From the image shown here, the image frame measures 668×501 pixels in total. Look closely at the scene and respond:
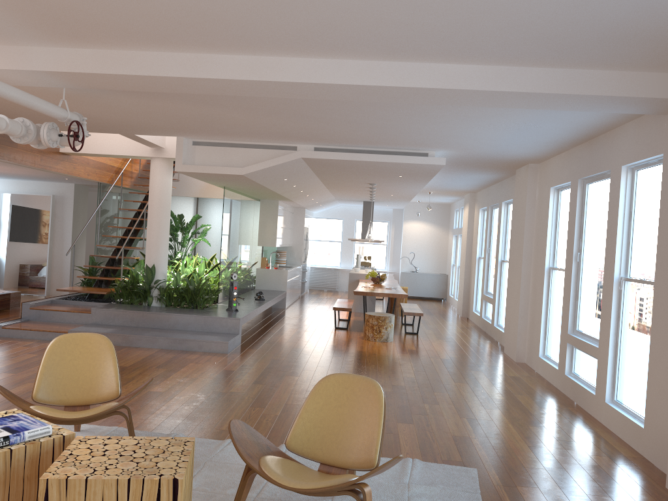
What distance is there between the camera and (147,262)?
863 centimetres

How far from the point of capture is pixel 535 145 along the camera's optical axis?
21.2ft

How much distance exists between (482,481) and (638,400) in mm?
1838

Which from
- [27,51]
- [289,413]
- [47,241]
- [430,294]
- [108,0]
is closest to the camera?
[108,0]

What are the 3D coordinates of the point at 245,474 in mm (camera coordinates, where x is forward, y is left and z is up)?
(2953, 451, -1144)

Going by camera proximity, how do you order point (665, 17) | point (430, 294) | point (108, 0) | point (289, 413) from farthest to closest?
point (430, 294) → point (289, 413) → point (108, 0) → point (665, 17)

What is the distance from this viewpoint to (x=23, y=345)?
706 centimetres

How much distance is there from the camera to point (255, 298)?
10238mm

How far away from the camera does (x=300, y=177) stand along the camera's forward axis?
9016 mm

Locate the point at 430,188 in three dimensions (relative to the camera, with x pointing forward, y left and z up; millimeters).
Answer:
(12030, -2014, 1295)

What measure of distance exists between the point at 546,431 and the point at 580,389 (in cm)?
114

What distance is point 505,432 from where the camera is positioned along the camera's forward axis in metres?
4.82

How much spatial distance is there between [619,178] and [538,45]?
216cm

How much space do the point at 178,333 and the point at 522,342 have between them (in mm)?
4649

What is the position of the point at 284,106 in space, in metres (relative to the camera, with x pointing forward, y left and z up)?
(5.26, 0.45, 1.31)

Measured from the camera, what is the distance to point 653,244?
4.75 meters

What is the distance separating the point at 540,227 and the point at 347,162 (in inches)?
105

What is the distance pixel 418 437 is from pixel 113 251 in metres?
7.07

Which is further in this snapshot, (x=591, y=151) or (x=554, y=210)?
(x=554, y=210)

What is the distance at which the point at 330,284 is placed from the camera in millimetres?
17250

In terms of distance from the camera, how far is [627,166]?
16.9ft

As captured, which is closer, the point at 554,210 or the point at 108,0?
the point at 108,0
